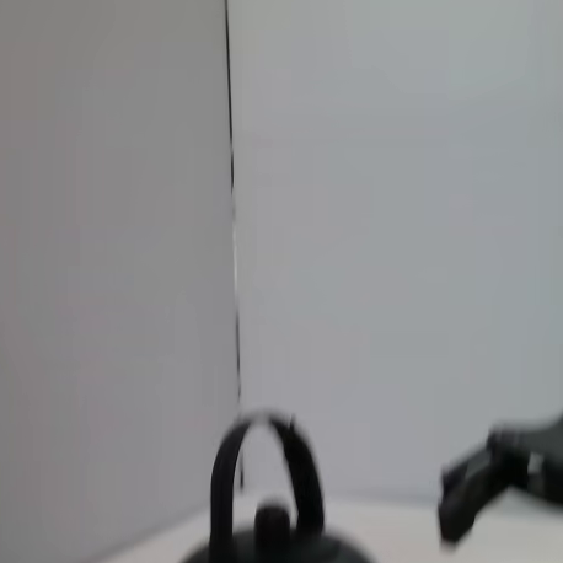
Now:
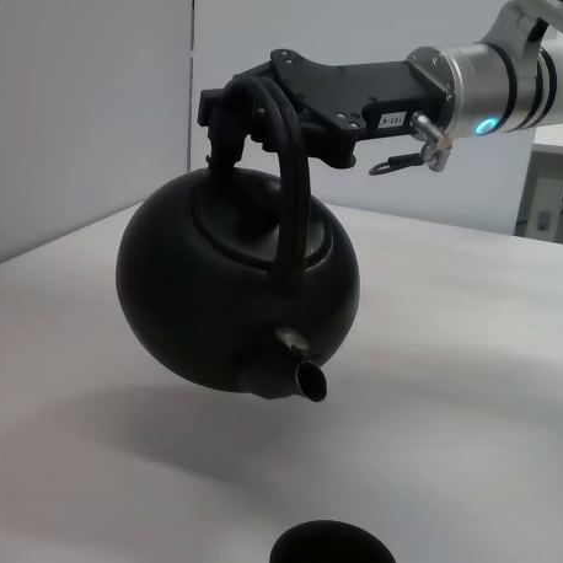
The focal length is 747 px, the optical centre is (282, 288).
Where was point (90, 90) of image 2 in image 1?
[131, 383]
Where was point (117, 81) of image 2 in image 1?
[160, 372]
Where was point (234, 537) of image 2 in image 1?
out of view
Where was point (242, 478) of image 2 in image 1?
out of view
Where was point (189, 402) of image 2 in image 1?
out of view
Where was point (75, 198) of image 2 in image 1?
[116, 494]
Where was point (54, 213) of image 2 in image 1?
[92, 512]
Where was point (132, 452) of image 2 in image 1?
out of view
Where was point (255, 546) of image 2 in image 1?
out of view
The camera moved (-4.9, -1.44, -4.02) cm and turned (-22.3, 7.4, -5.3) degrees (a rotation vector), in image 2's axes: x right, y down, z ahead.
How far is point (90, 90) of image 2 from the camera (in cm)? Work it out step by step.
Match in image 1: (131, 383)
Lens distortion: small
Without the rotation = (131, 383) rotated by (22.3, -7.4, 5.3) degrees = (25, 65)
Disparity in x = 25 - 90 = -65 px
Pixels from centre = 25 - 282 = -257 px
Depth = (focal length * move right - pixels from centre * move ahead) / disparity = (747 * (-4.9) - (-257) * (-4.02)) / (-65) = (-3660.3 - 1033.14) / (-65) = -4693.44 / (-65) = 72.2 cm
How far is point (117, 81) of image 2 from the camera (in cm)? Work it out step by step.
Match in image 1: (160, 372)
Lens distortion: small
Without the rotation = (160, 372) rotated by (22.3, -7.4, 5.3) degrees = (57, 56)
Disparity in x = 57 - 117 = -60 px
Pixels from centre = 57 - 282 = -225 px
Depth = (focal length * move right - pixels from centre * move ahead) / disparity = (747 * (-4.9) - (-225) * (-4.02)) / (-60) = (-3660.3 - 904.5) / (-60) = -4564.8 / (-60) = 76.1 cm
